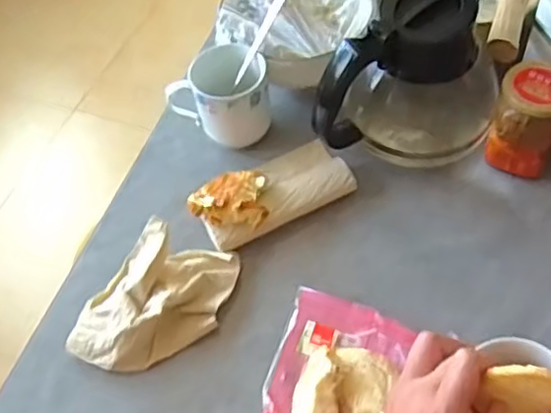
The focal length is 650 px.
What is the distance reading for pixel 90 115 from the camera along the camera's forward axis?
5.194 ft

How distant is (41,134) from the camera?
155.8cm

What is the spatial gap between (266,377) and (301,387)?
4.3 cm

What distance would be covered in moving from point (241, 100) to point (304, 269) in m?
0.179

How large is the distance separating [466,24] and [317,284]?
0.276m

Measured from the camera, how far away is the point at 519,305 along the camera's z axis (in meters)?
0.592

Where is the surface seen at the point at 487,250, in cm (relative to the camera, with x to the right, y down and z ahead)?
(20.5, 4.1, 62.3)

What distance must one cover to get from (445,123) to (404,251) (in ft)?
0.439

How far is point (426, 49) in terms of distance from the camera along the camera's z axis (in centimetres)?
58.3

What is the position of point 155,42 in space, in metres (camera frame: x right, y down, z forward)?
(-0.314, -0.433, 1.674)

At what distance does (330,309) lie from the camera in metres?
0.586

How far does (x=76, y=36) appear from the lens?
1.739m

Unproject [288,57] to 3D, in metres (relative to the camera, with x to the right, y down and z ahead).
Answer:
(0.014, -0.157, 0.665)

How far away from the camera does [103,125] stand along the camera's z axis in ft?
5.152

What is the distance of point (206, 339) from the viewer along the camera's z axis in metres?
0.599

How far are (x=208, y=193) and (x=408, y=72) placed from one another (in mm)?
227

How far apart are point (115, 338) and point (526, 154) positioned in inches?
16.43

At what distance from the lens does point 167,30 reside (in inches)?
66.81
